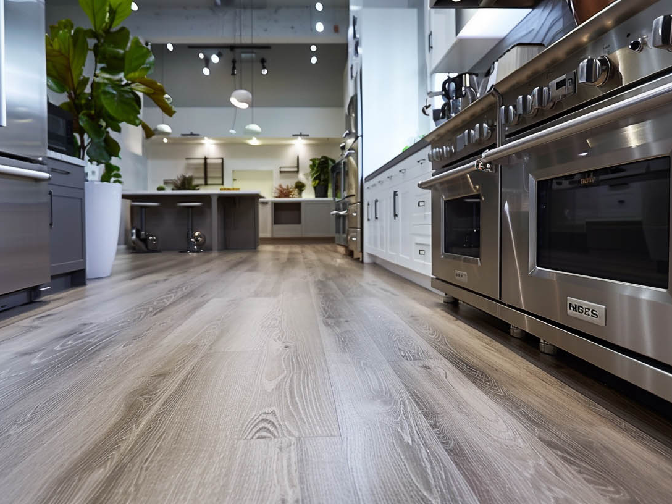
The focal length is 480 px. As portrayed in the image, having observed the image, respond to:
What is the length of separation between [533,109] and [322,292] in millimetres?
1594

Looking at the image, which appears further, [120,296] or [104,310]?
[120,296]

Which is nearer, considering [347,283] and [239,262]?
[347,283]

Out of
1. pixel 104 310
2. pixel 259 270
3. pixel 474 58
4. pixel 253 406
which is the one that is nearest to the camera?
pixel 253 406

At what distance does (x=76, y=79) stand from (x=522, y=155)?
2.84 metres

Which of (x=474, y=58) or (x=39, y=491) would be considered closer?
(x=39, y=491)

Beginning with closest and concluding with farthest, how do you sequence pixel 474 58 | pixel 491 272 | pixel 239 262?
pixel 491 272 → pixel 474 58 → pixel 239 262

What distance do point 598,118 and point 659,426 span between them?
1.89ft

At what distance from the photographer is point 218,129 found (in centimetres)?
956

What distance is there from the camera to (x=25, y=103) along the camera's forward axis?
2.05 meters

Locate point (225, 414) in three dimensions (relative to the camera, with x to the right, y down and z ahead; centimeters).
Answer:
(-21, 31, 92)

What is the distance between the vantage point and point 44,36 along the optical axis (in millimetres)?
2265

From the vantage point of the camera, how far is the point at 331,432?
0.84 metres

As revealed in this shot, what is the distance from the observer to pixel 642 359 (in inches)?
34.8

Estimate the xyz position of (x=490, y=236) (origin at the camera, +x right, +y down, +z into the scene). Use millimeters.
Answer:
(510, -52, 1604)

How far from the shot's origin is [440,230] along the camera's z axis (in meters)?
2.15

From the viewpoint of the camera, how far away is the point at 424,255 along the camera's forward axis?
105 inches

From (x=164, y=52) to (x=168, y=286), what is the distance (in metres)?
7.60

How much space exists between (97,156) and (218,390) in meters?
2.68

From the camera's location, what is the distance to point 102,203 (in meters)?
3.12

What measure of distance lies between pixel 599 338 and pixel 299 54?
8.85m

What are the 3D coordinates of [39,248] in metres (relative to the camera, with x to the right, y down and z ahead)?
(-1.37, -0.02, 2.21)

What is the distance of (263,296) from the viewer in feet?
8.07
